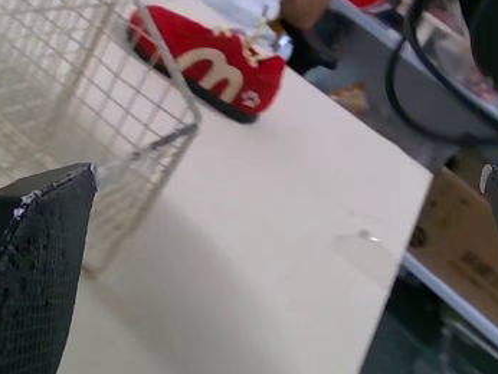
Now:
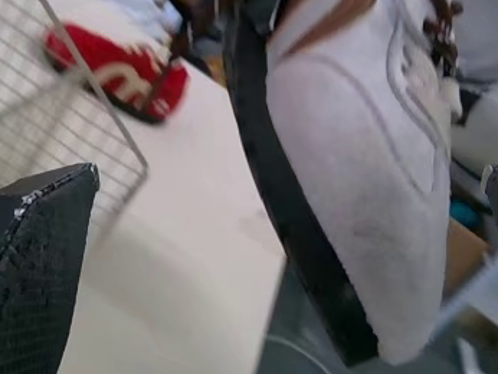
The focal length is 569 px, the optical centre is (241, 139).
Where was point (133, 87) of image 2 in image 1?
[220, 75]
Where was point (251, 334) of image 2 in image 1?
out of view
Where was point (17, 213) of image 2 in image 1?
on the gripper
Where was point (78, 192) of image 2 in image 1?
on the gripper
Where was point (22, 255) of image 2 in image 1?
on the gripper
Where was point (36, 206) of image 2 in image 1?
on the gripper
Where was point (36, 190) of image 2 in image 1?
on the gripper
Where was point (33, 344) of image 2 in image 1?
on the gripper
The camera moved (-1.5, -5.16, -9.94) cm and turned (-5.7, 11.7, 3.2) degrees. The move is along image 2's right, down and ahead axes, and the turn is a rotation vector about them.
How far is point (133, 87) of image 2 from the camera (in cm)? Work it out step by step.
Same point in image 1: (220, 75)
Lens distortion: small
Without the rotation = (220, 75) rotated by (5.7, -11.7, -3.2) degrees = (94, 19)
Shift in y = 19 - 87 = -68 px
Pixels from centre = 19 - 139 = -120 px
Depth = (focal length * move down - pixels from centre * move ahead) / shift = (569 * (-5.16) - (-120) * (-9.94)) / (-68) = (-2936.04 - 1192.8) / (-68) = -4128.84 / (-68) = 60.7 cm
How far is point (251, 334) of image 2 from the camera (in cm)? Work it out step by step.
Same point in image 1: out of view, so can't triangulate
Depth by eye ~ 46.1 cm
